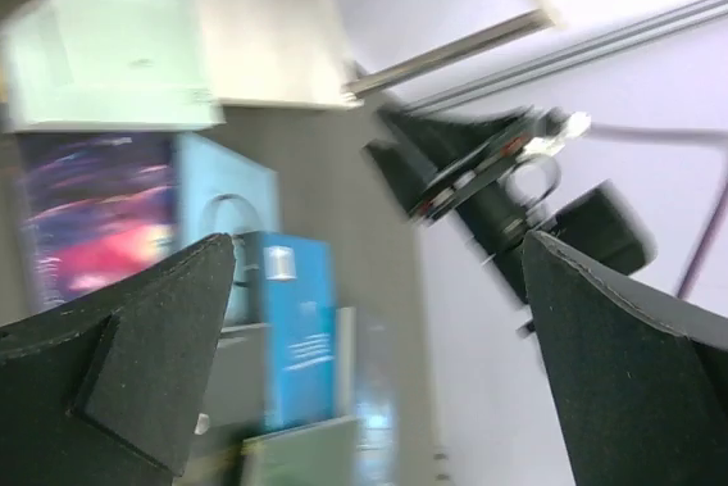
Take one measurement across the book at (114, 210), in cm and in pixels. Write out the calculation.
Physical size ~ 11.9 cm
Edges: (20, 223), (174, 202)
Apparent size = sqrt((174 - 20)**2 + (223 - 202)**2) = 155 px
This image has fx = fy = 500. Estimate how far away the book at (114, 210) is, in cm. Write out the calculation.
Distance from the camera = focal length * physical size / apparent size = 500 * 11.9 / 155 = 38.4 cm
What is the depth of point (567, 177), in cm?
87.9
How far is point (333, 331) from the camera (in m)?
0.573
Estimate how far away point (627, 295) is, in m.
0.093
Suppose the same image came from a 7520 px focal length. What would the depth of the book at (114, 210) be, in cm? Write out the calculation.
Distance from the camera = focal length * physical size / apparent size = 7520 * 11.9 / 155 = 577.3 cm
